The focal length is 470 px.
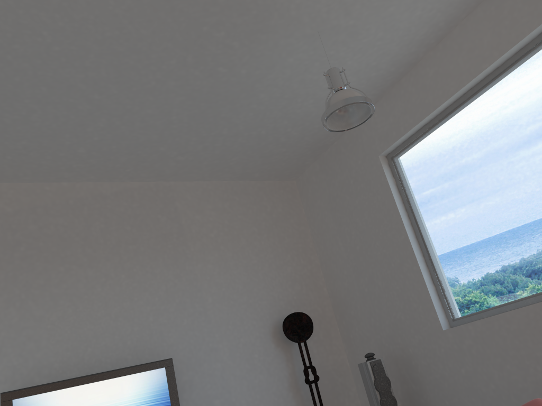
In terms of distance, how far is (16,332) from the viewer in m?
4.02

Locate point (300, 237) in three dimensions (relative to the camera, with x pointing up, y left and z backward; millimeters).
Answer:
(-430, -365, -5828)

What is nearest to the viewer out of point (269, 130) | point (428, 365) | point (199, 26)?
point (199, 26)

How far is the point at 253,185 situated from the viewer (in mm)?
5847

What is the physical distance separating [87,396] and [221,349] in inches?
53.8

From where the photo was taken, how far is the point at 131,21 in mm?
3077

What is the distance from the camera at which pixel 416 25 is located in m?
3.83

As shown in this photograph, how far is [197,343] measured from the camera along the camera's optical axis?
15.3 feet

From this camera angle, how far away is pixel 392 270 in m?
4.72

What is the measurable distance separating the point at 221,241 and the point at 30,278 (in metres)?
1.95

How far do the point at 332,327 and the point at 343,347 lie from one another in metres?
0.26

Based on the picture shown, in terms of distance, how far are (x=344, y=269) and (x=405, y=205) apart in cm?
112

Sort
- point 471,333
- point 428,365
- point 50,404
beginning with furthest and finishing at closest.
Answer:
point 428,365
point 471,333
point 50,404

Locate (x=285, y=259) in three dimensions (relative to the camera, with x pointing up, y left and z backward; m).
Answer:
(-0.67, -0.17, -5.59)

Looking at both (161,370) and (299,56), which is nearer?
(299,56)

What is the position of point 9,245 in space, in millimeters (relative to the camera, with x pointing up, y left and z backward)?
(-385, 2394, -4293)

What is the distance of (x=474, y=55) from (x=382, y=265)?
2.16m

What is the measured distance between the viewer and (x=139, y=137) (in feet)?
14.3

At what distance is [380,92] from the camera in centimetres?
466

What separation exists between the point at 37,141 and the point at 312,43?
2.47 metres

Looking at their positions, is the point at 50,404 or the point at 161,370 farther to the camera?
the point at 161,370

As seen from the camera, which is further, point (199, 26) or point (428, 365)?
point (428, 365)

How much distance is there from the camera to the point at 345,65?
4114mm
